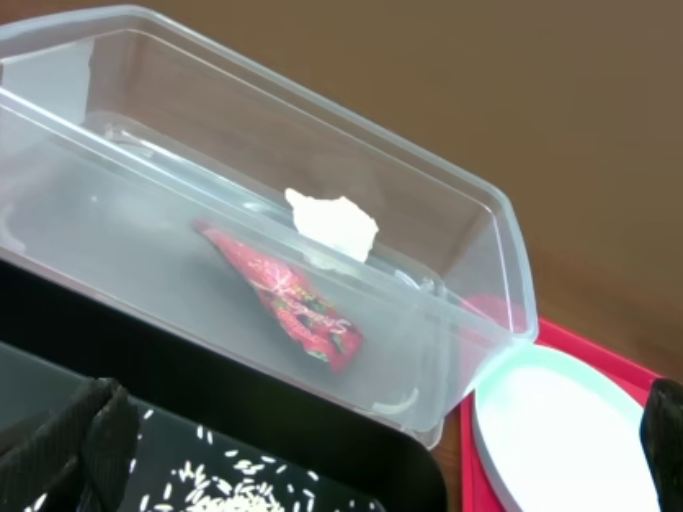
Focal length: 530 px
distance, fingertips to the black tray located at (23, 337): 23 cm
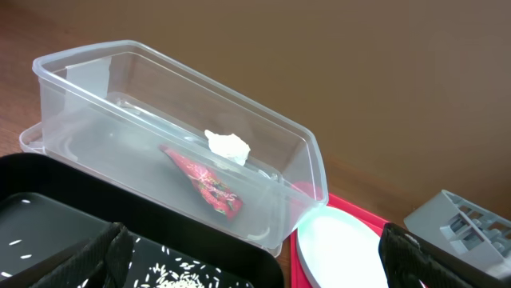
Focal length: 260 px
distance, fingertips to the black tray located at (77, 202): 23 cm
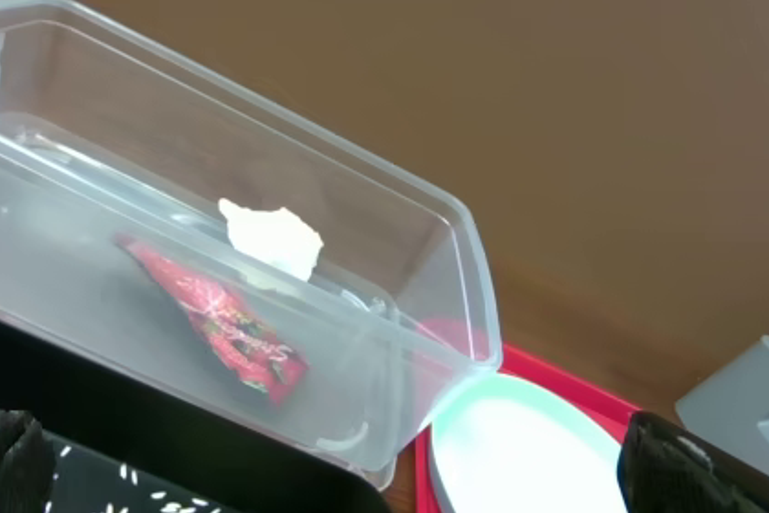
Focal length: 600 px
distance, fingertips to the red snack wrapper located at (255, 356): 19 cm
